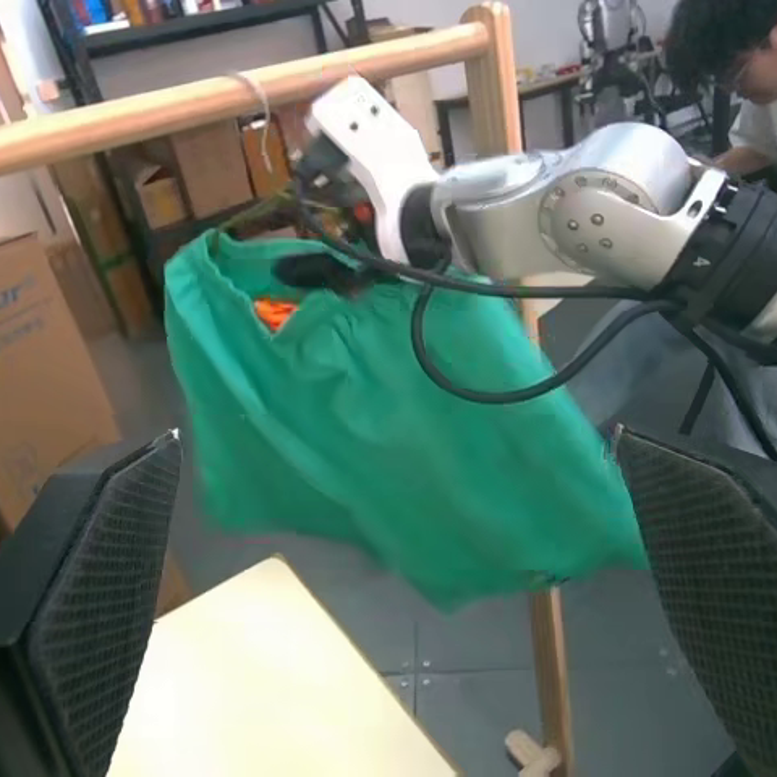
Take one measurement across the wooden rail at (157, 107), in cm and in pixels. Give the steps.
Actual span ≈ 2.6 cm
Opposite edges: (154, 92), (164, 134)
Span in pixels = √((164 - 154)² + (134 - 92)²) = 43 px
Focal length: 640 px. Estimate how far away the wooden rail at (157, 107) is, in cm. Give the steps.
Distance from the camera = focal length · actual span / span in pixels = 640 · 2.6 / 43 = 38.7 cm
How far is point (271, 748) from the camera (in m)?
0.333
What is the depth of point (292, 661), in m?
0.379
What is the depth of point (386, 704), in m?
0.340
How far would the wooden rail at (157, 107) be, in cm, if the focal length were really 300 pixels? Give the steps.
Distance from the camera = focal length · actual span / span in pixels = 300 · 2.6 / 43 = 18.1 cm
